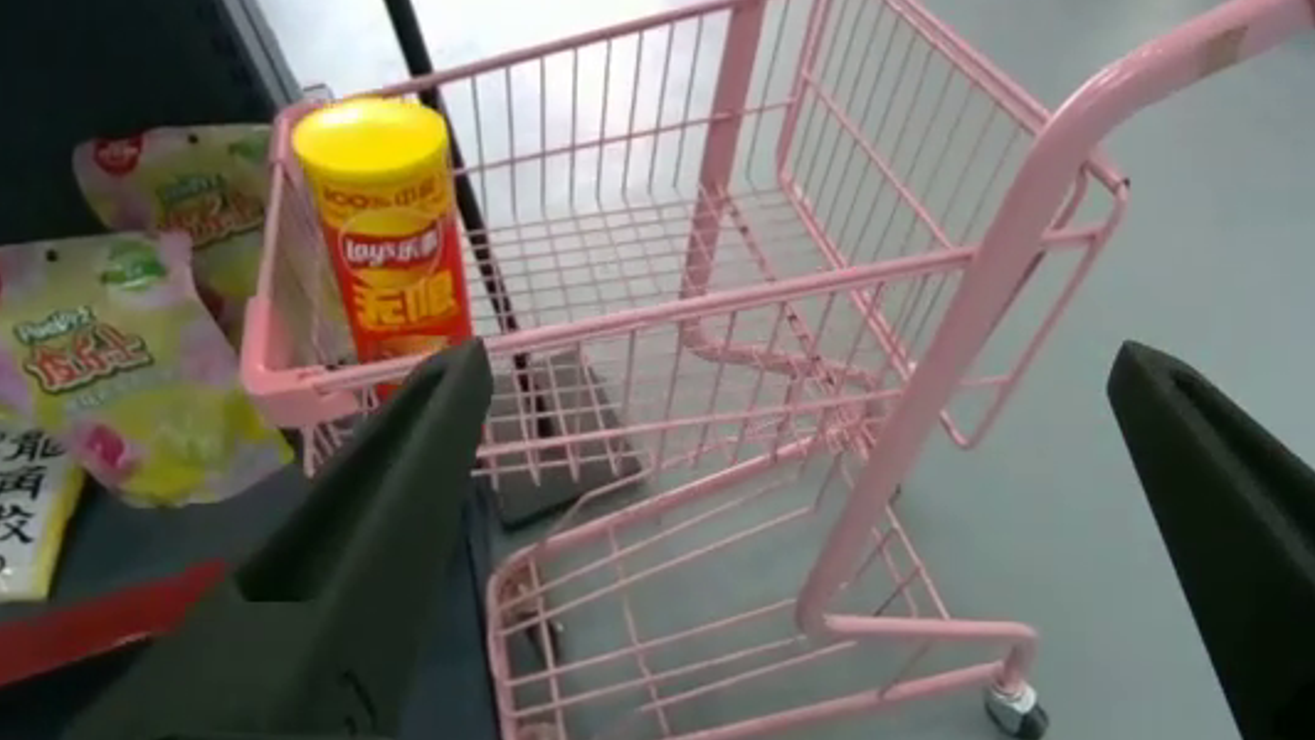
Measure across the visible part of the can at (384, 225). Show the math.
Physical size: about 6.3 cm
Edge pixels: (323, 234), (455, 216)
Size in the image = sqrt((455 - 323)^2 + (234 - 216)^2) = 133 px
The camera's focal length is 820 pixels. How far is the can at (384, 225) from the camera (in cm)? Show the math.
Distance = focal length * physical size / size in the image = 820 * 6.3 / 133 = 38.8 cm
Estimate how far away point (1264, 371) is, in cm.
142.8
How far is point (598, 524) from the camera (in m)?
1.125
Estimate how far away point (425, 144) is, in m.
0.391
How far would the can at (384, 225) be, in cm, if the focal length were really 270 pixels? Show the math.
Distance = focal length * physical size / size in the image = 270 * 6.3 / 133 = 12.8 cm
